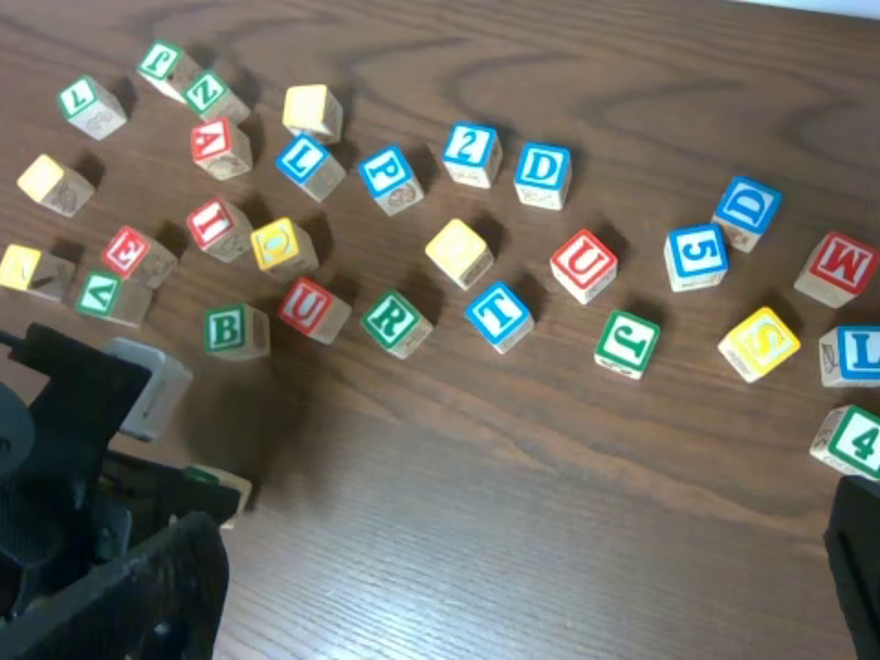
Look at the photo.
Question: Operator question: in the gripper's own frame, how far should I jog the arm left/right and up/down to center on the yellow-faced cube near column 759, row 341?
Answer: Move 14.1 cm to the right and 7.5 cm down.

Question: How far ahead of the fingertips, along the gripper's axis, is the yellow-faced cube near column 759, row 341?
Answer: Around 22.9 cm forward.

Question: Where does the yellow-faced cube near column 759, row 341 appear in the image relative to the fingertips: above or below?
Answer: In the image, the yellow-faced cube near column 759, row 341 is above the fingertips.

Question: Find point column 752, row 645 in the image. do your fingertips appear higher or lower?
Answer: In the image, the fingertips appear higher than point column 752, row 645.

